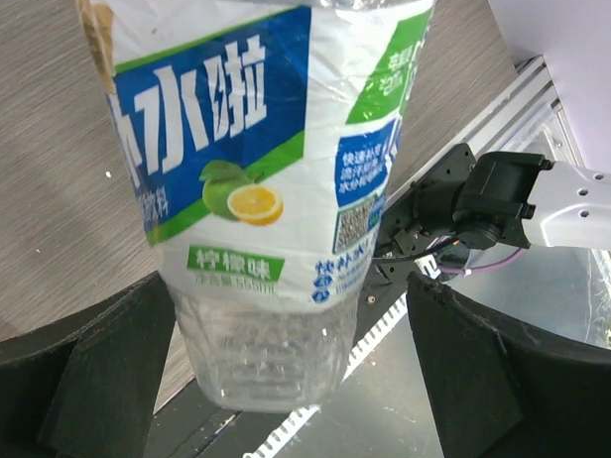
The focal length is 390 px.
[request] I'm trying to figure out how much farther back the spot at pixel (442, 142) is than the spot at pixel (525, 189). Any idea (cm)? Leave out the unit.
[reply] 15.4
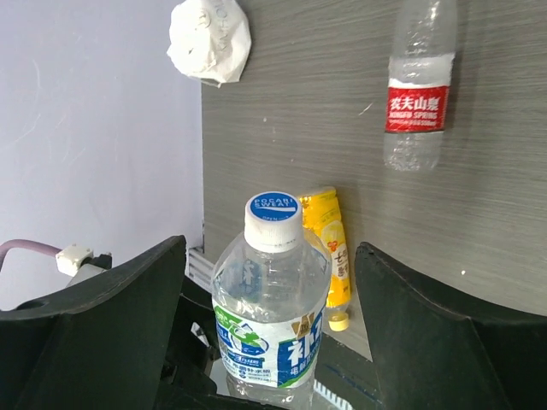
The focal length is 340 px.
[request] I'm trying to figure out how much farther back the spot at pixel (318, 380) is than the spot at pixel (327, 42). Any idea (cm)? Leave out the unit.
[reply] 12.1
